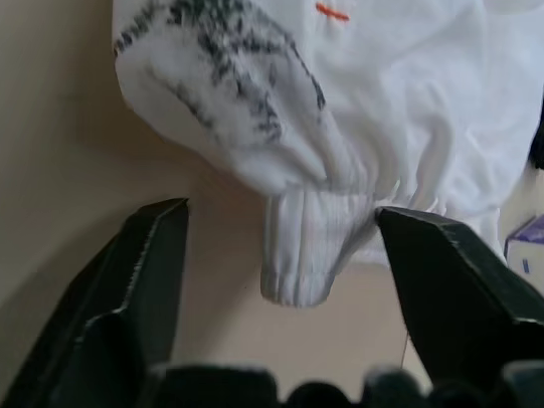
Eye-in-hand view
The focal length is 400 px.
Find the depth of the point at (225, 1).
A. 0.115 metres
B. 0.031 metres
C. 0.059 metres
D. 0.222 metres
C
Find the depth of the point at (531, 7).
A. 0.165 metres
B. 0.339 metres
A
Find the depth of the point at (44, 164).
A. 0.262 metres
B. 0.144 metres
C. 0.079 metres
D. 0.477 metres
C
Find the depth of the point at (450, 114).
A. 0.035 metres
B. 0.119 metres
C. 0.019 metres
D. 0.065 metres
B
Find the depth of the point at (72, 215).
A. 0.150 metres
B. 0.085 metres
B
Find the depth of the point at (140, 29).
A. 0.060 metres
B. 0.034 metres
A
Estimate the camera's range to the point at (484, 199).
A. 0.071 metres
B. 0.156 metres
B
Checking: how far is the point at (450, 114) from the point at (72, 215)?
A. 0.169 metres
B. 0.428 metres
C. 0.106 metres
D. 0.269 metres
C
